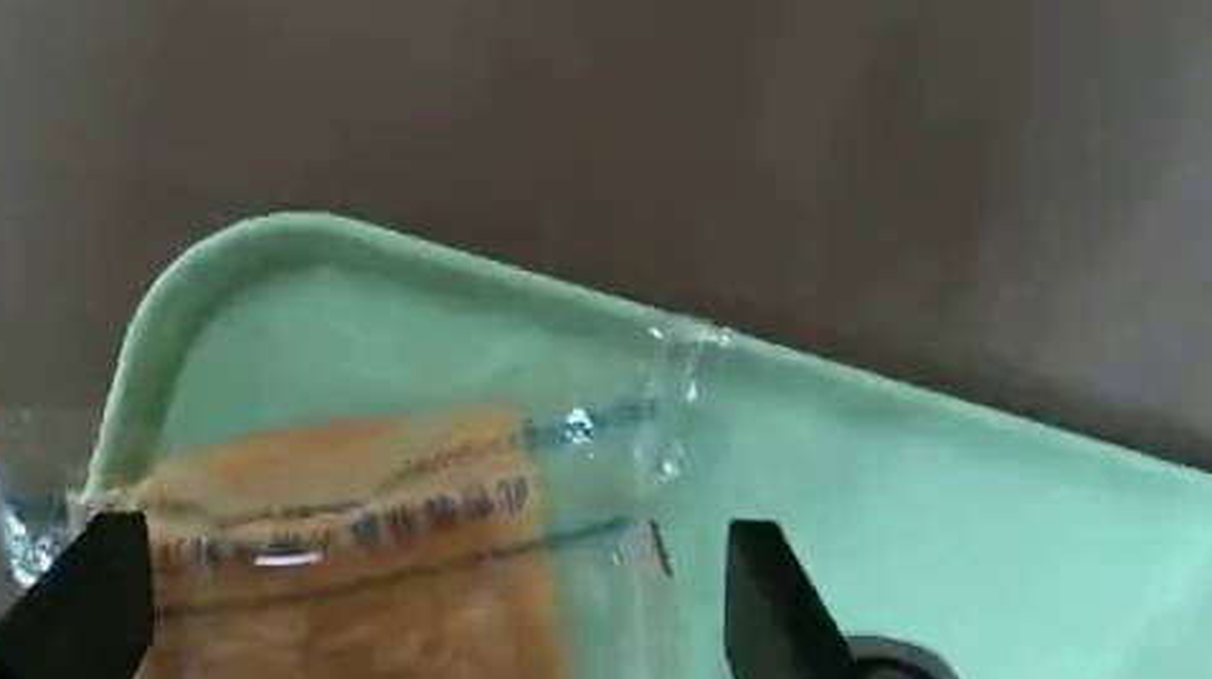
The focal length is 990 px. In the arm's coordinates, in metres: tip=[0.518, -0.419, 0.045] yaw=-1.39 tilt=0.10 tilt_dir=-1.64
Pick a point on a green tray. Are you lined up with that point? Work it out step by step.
Green tray: at (1053, 561)
Where the gripper would land: (442, 510)
Offset right in the picture ≈ 0.133 m
Offset up in the picture ≈ -0.034 m
Picture right, in the arm's axes = (cos(yaw), sin(yaw)) = (cos(-1.39), sin(-1.39)) = (0.180, -0.984)
Picture up, in the arm's axes = (-sin(yaw), cos(yaw)) = (0.984, 0.180)
Move = offset right * picture right + offset up * picture up = 0.133 * (0.180, -0.984) + (-0.034) * (0.984, 0.180) = (-0.010, -0.137) m
Target = tip + move = (0.518, -0.419) + (-0.010, -0.137) = (0.508, -0.556) m
Distance to move = sqrt((-0.010)^2 + (-0.137)^2) = 0.137 m
Lined up (within 0.02 m)? 0.137 >= 0.02, so no
